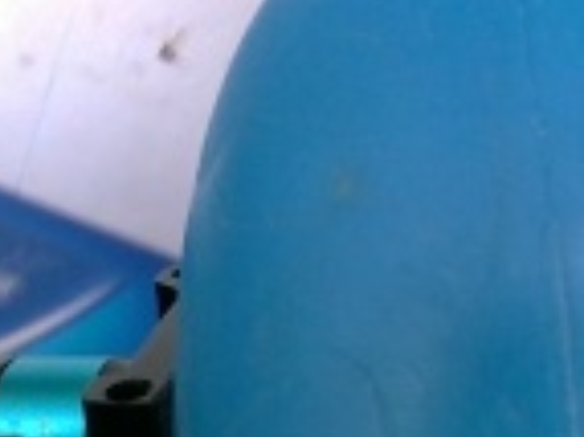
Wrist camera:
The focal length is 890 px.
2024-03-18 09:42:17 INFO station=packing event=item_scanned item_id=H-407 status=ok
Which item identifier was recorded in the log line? The recorded item identifier was H-407.
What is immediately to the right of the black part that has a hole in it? A large, rounded blue object is immediately to the right of the black part.
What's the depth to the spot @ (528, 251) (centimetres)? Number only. 6.8
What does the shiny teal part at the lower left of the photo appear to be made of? Coloured metal
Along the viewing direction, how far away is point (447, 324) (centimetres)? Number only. 6.8
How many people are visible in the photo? There are no people visible in the photo.
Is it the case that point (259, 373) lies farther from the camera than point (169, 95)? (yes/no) no
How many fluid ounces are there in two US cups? 16 US fluid ounces
